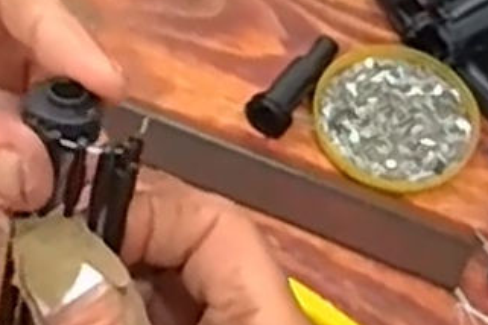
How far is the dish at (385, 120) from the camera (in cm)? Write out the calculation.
Edges: (311, 118), (481, 118)
True span: about 8.9 cm
Span in the image = 481 - 311 = 170 px
Focal length: about 1030 px
Distance = focal length * true span / span in the image = 1030 * 8.9 / 170 = 53.9 cm
